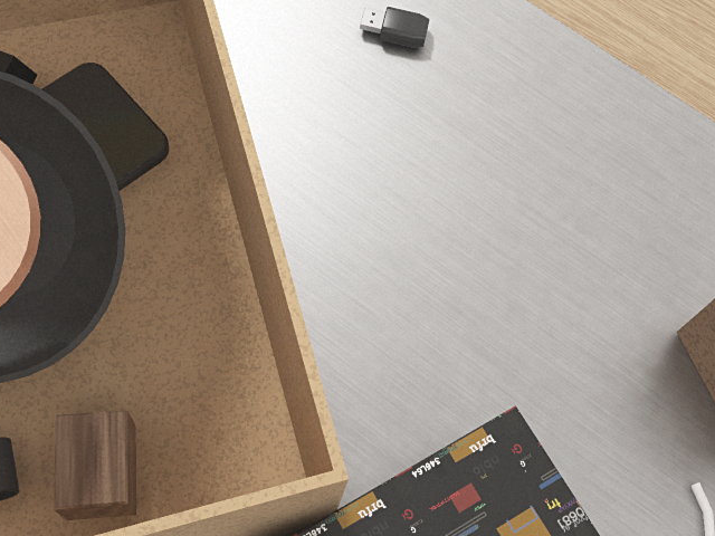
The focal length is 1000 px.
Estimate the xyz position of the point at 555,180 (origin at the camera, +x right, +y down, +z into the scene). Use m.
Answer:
(0.105, -0.046, 0.530)

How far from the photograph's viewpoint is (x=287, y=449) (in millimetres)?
461

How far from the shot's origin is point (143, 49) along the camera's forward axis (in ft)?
1.762

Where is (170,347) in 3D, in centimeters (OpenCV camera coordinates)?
(-8.8, 3.8, 47.5)

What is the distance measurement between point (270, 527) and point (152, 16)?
294 mm

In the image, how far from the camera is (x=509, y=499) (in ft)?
1.275

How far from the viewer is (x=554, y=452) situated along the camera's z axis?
0.473 metres

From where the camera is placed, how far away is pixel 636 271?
0.513m

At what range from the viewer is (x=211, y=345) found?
1.564 feet

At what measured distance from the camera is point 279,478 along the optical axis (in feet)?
1.493

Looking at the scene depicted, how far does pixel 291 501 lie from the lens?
35.0cm

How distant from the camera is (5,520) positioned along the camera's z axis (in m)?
0.439

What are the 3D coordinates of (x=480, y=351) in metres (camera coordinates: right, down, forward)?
(0.060, 0.041, 0.490)

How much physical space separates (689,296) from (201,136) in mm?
264

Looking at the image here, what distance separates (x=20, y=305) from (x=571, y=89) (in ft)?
1.018

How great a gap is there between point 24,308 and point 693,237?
0.336 m

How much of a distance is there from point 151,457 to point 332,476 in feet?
0.467
